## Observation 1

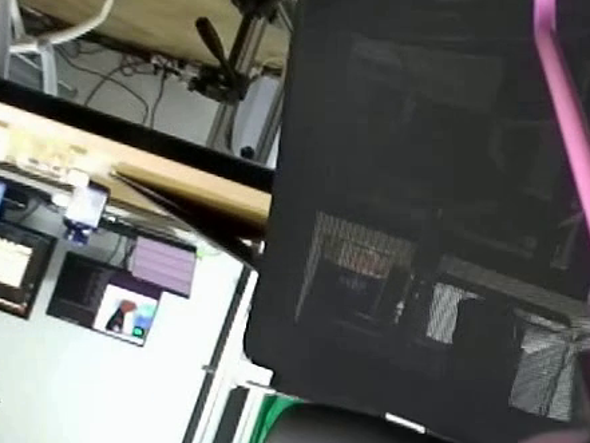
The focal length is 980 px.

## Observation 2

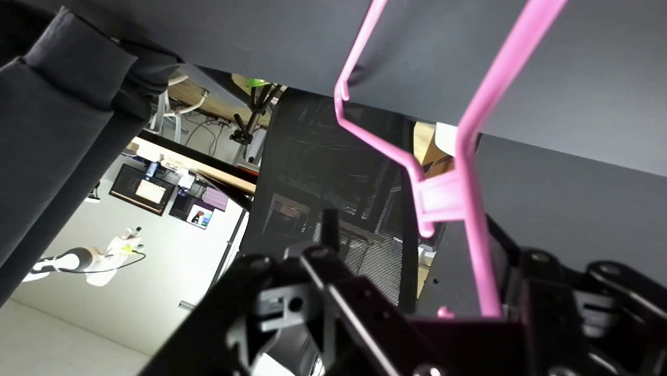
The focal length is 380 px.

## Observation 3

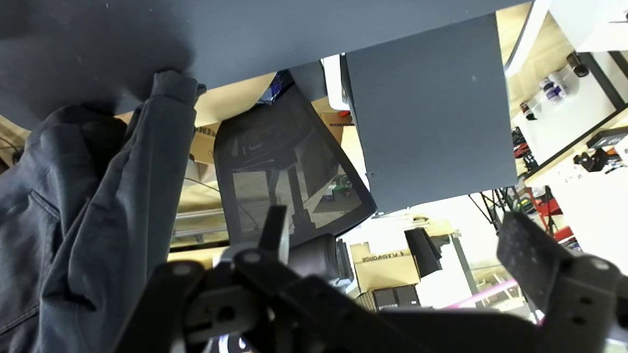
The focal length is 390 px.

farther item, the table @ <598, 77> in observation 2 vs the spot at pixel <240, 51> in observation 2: the spot at pixel <240, 51> in observation 2
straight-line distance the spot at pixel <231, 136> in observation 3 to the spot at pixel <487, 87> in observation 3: 0.8 metres
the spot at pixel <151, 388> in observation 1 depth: 4.3 metres
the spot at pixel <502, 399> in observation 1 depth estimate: 0.8 metres
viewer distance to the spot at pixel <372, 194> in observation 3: 1.1 metres
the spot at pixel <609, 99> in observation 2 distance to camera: 0.2 metres
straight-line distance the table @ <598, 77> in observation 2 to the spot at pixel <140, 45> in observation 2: 0.4 metres
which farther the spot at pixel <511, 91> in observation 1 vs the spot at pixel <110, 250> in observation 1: the spot at pixel <110, 250> in observation 1
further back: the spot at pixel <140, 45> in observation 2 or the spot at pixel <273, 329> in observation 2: the spot at pixel <140, 45> in observation 2
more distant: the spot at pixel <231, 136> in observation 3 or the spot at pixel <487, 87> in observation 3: the spot at pixel <231, 136> in observation 3
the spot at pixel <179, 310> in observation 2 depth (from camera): 4.2 metres
